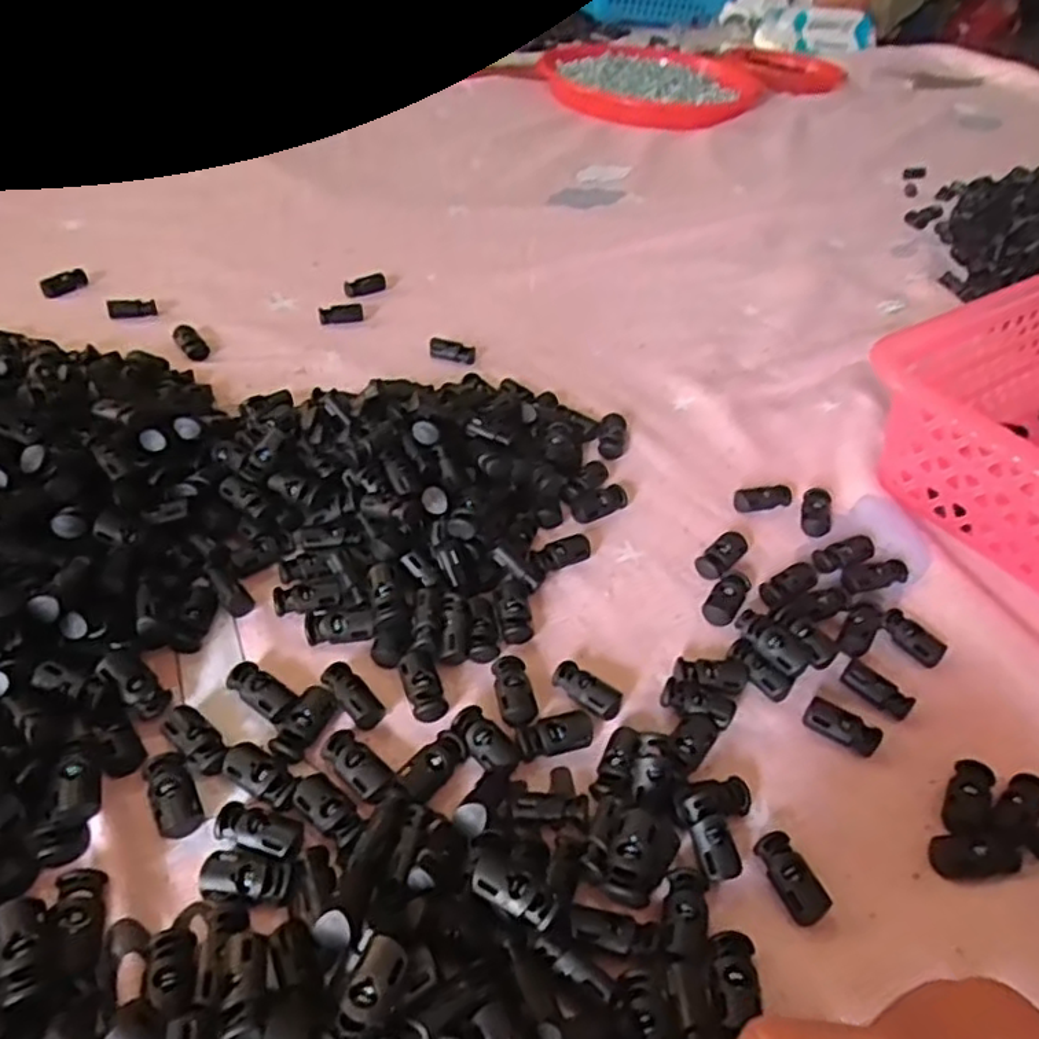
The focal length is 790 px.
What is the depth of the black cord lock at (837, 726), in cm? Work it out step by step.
Endpoints: (807, 708), (878, 747)
Physical span ≈ 3.1 cm
Apparent span = √((878 − 807)² + (747 − 708)²) = 81 px
Distance = focal length × physical span / apparent span = 790 × 3.1 / 81 = 30.2 cm
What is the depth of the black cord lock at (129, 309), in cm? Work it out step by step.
Endpoints: (107, 310), (157, 308)
Physical span ≈ 3.1 cm
Apparent span = √((157 − 107)² + (310 − 308)²) = 50 px
Distance = focal length × physical span / apparent span = 790 × 3.1 / 50 = 49.0 cm
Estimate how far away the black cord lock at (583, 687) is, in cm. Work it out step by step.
Endpoints: (554, 670), (619, 712)
Physical span ≈ 3.0 cm
Apparent span = √((619 − 554)² + (712 − 670)²) = 77 px
Distance = focal length × physical span / apparent span = 790 × 3.0 / 77 = 30.8 cm
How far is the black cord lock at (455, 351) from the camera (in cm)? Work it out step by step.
Endpoints: (428, 346), (476, 356)
Physical span ≈ 3.0 cm
Apparent span = √((476 − 428)² + (356 − 346)²) = 49 px
Distance = focal length × physical span / apparent span = 790 × 3.0 / 49 = 48.4 cm
